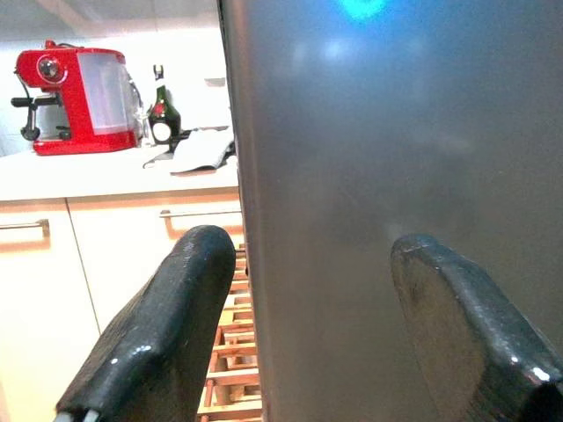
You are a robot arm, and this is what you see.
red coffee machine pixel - 79,101
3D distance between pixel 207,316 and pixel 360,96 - 18.5cm
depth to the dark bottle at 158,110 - 105.2cm
